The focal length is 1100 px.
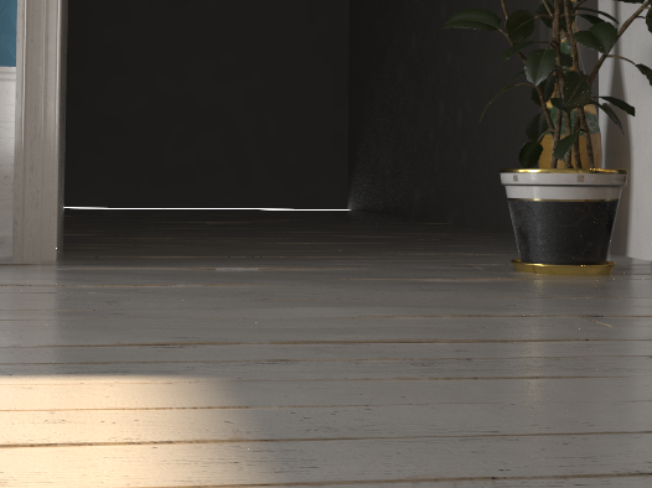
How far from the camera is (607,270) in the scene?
3156mm

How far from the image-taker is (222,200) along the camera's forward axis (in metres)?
9.47

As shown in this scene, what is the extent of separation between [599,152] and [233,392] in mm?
2717

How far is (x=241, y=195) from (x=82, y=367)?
803 centimetres

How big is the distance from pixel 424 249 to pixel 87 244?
1.28m

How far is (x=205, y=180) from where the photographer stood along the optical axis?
943cm

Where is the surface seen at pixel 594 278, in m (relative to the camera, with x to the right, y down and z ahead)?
(0.72, 0.09, 3.04)

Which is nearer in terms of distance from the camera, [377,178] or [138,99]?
[377,178]

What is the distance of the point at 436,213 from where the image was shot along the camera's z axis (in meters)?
7.01

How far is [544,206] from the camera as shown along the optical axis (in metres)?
3.10

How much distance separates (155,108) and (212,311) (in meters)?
7.39

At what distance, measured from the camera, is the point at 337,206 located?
9.66 meters

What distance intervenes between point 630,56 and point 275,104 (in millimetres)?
5882

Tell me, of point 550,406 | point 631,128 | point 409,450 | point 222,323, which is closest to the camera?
point 409,450

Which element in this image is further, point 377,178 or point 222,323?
point 377,178

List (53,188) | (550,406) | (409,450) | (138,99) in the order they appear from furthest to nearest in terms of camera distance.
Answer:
1. (138,99)
2. (53,188)
3. (550,406)
4. (409,450)

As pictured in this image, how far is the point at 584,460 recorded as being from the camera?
1059 millimetres

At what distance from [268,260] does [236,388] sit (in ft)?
6.93

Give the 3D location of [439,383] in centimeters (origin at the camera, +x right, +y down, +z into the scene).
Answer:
(14, 18, 144)

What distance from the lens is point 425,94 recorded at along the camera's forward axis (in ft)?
23.7

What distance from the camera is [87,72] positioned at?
918 cm

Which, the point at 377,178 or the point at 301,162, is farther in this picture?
the point at 301,162

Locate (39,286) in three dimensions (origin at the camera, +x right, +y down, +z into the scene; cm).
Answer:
(-67, 10, 257)
